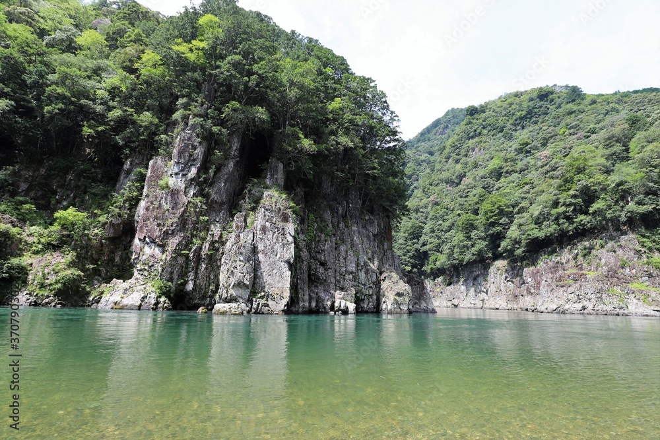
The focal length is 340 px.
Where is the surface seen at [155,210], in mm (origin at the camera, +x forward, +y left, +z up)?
(27859, 14410, 817)

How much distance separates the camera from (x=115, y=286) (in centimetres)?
2612

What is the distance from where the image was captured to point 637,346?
14.0 metres

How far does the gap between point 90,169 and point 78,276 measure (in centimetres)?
1116

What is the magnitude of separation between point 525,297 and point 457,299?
1860cm

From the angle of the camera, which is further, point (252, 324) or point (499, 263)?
point (499, 263)

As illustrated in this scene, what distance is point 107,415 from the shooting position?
489cm

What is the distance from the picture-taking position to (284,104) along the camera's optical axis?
3381 cm

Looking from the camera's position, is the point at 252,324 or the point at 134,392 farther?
the point at 252,324

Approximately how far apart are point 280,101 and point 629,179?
50.8 metres

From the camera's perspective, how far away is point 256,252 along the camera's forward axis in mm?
27312

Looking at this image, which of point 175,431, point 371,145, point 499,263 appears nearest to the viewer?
point 175,431

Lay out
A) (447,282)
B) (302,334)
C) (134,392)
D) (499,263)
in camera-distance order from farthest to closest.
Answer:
(447,282) → (499,263) → (302,334) → (134,392)

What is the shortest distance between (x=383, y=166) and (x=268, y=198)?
1911cm

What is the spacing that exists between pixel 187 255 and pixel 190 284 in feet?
7.72

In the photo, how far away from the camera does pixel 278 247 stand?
27703 mm

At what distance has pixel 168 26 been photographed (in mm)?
33938

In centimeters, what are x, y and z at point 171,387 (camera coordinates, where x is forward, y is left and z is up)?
(638, 299, -317)

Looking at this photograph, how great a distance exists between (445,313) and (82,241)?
42.5 m

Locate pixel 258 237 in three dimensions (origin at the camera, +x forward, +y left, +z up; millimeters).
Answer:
(27688, 5875, -1462)

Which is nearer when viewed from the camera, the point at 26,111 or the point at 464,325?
the point at 464,325

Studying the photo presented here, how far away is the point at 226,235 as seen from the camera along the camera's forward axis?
28.8 m

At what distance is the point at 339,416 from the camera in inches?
208
